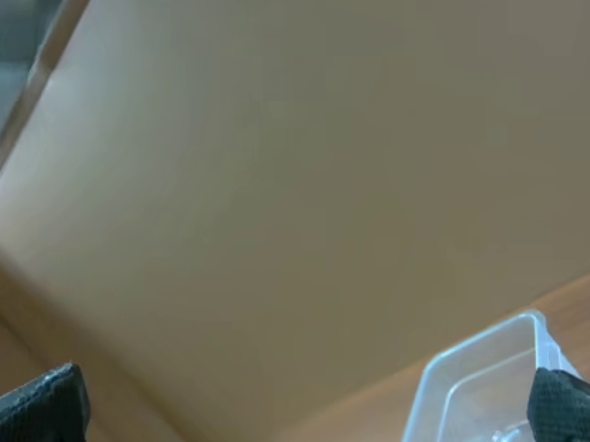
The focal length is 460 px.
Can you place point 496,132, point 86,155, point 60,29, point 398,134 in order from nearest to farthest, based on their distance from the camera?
1. point 496,132
2. point 398,134
3. point 60,29
4. point 86,155

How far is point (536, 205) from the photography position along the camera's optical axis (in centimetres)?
54.8

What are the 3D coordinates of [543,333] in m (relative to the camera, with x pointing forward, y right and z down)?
(0.364, 0.203, 0.092)

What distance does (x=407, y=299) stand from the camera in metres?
0.679

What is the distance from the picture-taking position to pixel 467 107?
21.02 inches

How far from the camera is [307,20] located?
0.564 m

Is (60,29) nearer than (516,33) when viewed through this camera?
No

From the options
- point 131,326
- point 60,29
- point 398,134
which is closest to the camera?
point 398,134

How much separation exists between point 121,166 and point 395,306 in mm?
499

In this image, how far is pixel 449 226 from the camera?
0.605 m

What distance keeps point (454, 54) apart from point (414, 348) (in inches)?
17.22

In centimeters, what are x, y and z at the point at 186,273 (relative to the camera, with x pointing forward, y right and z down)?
(83.4, -19.0, 9.4)

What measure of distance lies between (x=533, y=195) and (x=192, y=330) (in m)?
0.646

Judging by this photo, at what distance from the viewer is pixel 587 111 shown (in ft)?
1.591

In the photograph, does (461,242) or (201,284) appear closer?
(461,242)

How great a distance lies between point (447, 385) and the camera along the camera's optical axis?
44.3 cm

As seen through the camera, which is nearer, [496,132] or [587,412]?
[587,412]

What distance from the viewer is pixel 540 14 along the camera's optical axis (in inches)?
18.32

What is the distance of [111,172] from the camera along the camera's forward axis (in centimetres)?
79.5

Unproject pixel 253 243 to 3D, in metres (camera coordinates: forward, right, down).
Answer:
(0.747, -0.065, 0.036)

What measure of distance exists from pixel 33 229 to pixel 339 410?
0.683 m

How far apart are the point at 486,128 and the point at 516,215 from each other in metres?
0.118

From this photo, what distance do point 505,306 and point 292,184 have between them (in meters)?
0.345
